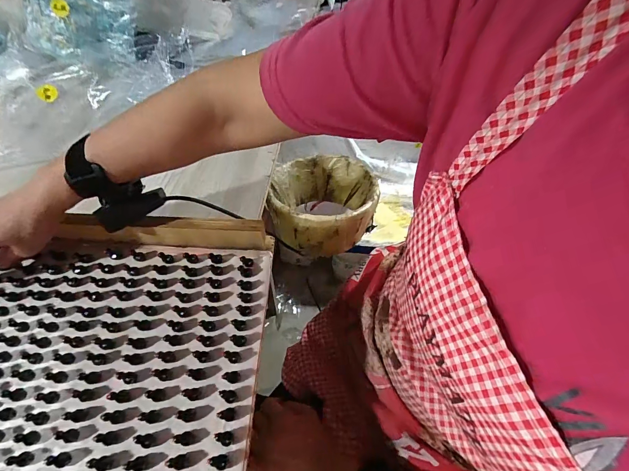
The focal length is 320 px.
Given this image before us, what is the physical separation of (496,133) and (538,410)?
0.525 feet

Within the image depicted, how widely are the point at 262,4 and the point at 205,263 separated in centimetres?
75.3

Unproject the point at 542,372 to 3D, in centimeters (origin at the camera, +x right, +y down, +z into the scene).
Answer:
(12.3, 7.4, 17.3)

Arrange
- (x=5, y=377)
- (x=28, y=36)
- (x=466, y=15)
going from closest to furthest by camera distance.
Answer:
(x=466, y=15)
(x=5, y=377)
(x=28, y=36)

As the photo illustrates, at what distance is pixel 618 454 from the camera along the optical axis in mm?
146

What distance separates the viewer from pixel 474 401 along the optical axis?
0.212 metres

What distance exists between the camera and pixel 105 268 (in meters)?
0.378

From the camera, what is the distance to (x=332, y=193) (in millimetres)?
623

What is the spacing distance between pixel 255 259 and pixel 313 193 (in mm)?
252

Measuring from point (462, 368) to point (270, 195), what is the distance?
0.358 metres

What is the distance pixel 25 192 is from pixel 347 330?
16.32 inches

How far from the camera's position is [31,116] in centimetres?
52.9

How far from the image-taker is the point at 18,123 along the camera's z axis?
52.3cm

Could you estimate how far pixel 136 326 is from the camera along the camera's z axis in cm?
33.8

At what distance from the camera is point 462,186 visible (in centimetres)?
22.5

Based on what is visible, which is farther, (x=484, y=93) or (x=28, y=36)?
(x=28, y=36)

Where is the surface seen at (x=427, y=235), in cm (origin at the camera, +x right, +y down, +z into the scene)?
(9.0, 0.0, 25.7)

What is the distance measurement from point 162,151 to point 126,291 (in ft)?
0.573

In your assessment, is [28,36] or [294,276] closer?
[28,36]

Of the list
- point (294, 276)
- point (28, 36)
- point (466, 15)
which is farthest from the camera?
point (294, 276)

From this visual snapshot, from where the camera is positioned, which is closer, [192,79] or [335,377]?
[192,79]

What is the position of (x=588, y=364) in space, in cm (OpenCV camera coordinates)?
(13.6, 6.4, 15.9)

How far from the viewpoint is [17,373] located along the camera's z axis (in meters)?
0.310
